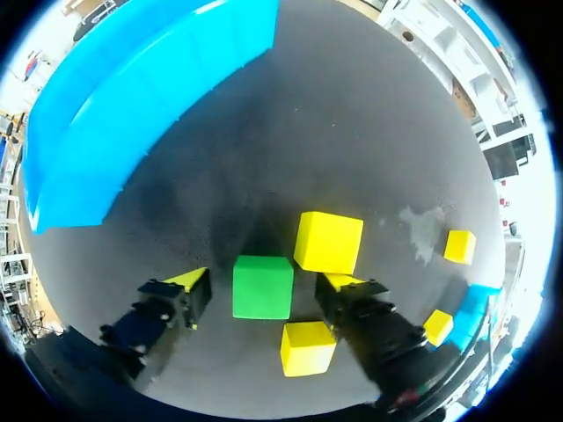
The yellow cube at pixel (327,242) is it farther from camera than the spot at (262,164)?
Nope.
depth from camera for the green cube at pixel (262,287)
8.2 centimeters.
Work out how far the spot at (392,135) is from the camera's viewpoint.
12.0 centimeters.
